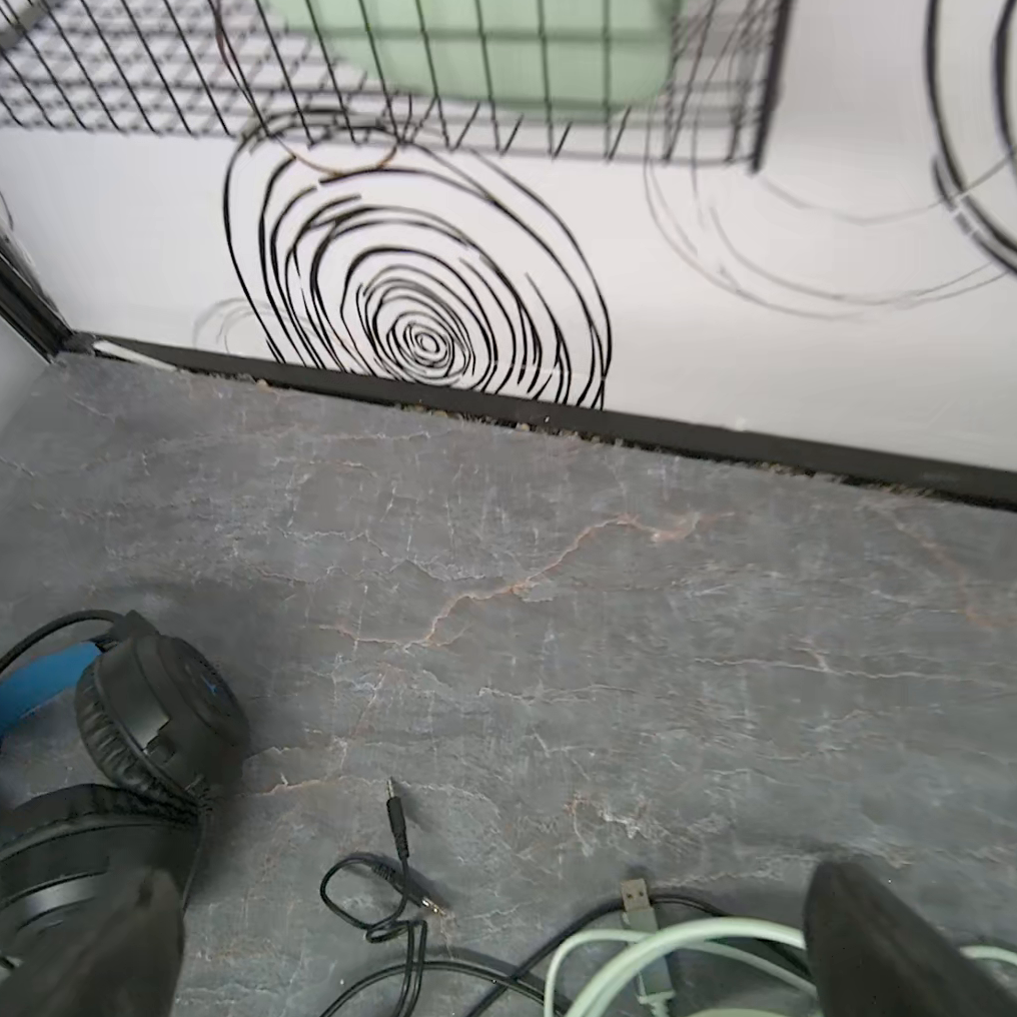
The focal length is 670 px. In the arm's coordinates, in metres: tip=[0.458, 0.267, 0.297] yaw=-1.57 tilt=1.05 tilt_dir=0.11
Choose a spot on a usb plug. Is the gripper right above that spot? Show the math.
Usb plug: at (637, 897)
Going straight down, the gripper lands at: (598, 957)
Error right in the picture ≈ 0.022 m
Error up in the picture ≈ 0.024 m
Picture right, in the arm's axes = (cos(yaw), sin(yaw)) = (cos(-1.57), sin(-1.57)) = (0.001, -1.000)
Picture up, in the arm's axes = (-sin(yaw), cos(yaw)) = (1.000, 0.001)
Move = error right × picture right + error up × picture up = 0.022 × (0.001, -1.000) + 0.024 × (1.000, 0.001) = (0.024, -0.022) m
Goal = tip + move = (0.458, 0.267) + (0.024, -0.022) = (0.482, 0.245) m
Length of the move = √(0.024² + (-0.022)²) = 0.033 m
Lined up (within 0.02 m)? 0.033 ≥ 0.02, so no
